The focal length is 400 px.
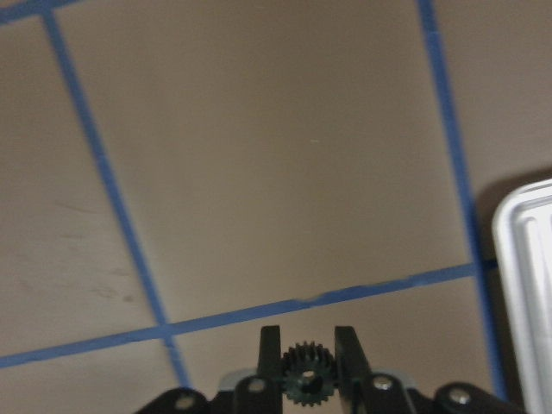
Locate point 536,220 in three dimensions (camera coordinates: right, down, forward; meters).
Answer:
(0.178, 0.011, 0.277)

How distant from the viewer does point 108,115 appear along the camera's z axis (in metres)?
0.28

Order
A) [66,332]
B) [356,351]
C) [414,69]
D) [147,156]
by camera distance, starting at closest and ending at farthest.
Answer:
[356,351]
[414,69]
[147,156]
[66,332]

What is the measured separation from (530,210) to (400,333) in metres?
0.13

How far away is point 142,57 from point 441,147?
21.1cm

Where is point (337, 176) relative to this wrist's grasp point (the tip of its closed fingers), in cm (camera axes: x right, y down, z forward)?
(2.9, -8.0, 11.9)

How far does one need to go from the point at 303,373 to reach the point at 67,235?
0.23m

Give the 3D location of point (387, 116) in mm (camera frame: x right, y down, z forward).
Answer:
(72, -59, 268)

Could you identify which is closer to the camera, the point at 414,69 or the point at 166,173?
the point at 414,69

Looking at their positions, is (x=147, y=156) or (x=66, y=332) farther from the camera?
(x=66, y=332)

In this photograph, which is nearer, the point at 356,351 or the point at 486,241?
the point at 356,351

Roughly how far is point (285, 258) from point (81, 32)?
8.24 inches

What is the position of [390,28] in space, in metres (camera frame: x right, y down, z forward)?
(0.070, -0.113, 0.256)

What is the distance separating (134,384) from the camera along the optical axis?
1.077 feet

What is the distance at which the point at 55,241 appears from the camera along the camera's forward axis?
0.990 ft

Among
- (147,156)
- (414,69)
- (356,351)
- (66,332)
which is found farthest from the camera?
(66,332)

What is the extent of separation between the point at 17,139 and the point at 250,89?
17.2 cm

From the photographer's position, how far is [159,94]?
0.894ft

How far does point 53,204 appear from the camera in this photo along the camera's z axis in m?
0.29

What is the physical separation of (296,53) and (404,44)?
2.75 inches

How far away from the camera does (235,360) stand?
0.32 m

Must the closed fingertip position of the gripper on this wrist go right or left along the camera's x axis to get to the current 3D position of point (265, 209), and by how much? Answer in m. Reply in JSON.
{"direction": "left", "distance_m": 0.022}

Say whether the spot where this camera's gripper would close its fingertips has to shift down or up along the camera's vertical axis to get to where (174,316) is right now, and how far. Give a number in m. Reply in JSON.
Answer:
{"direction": "down", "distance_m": 0.027}

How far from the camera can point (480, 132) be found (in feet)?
0.88

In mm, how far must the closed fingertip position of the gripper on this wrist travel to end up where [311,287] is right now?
140

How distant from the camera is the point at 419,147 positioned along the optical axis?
272 millimetres

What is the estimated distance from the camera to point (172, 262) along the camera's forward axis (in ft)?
0.99
